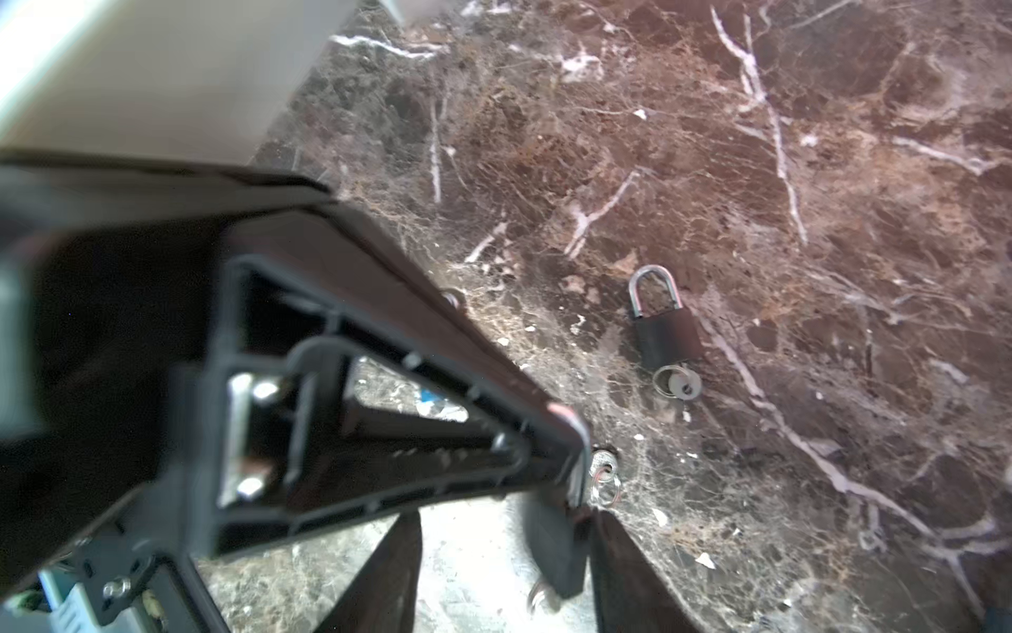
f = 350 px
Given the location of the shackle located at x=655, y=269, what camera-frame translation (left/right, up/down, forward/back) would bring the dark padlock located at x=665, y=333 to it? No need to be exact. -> 0 mm left, then 36 mm up, then 14 mm forward
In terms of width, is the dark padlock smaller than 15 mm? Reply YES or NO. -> NO
